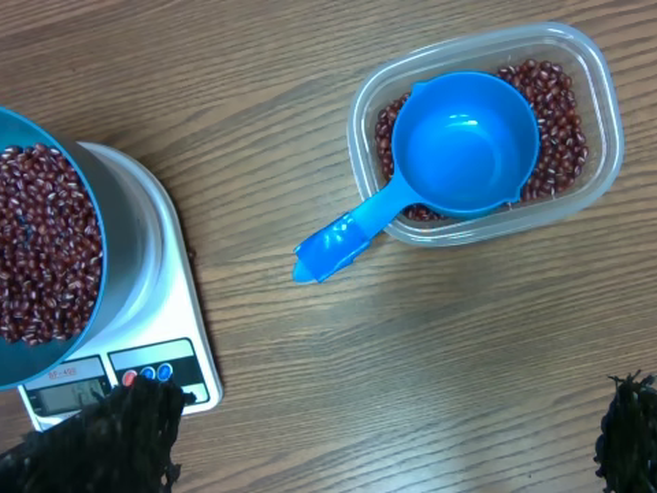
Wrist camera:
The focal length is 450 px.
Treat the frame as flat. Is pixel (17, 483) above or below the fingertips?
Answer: Below.
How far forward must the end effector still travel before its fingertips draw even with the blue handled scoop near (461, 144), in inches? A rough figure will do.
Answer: ~9 in.
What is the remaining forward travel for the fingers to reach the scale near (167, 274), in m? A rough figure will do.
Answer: ~0.22 m.
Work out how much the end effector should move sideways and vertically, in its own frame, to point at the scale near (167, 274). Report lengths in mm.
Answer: Left 171 mm and down 86 mm.
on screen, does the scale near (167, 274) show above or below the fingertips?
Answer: Above.
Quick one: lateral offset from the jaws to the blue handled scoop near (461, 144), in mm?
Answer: Right 44 mm.
